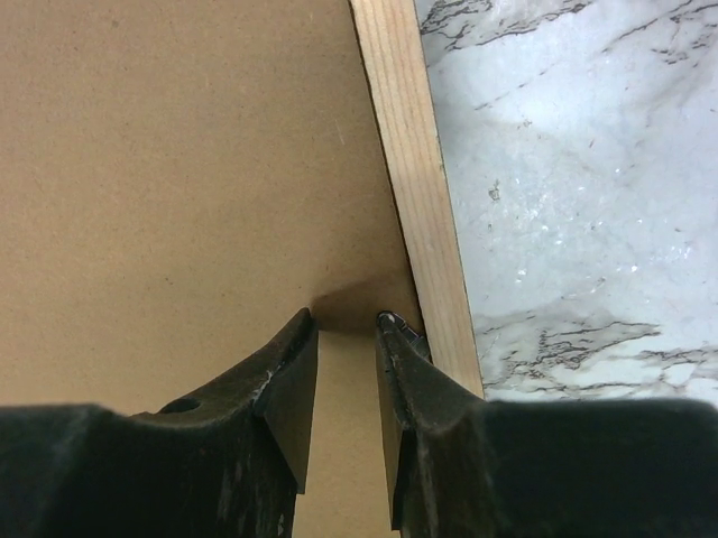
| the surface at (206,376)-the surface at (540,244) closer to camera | the surface at (540,244) |
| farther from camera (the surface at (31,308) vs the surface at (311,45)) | the surface at (31,308) |
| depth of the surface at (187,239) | 149 mm |
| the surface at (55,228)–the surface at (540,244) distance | 165 mm |
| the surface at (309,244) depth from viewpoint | 148 mm |
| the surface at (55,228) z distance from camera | 151 mm |
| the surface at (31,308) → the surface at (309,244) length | 111 mm |
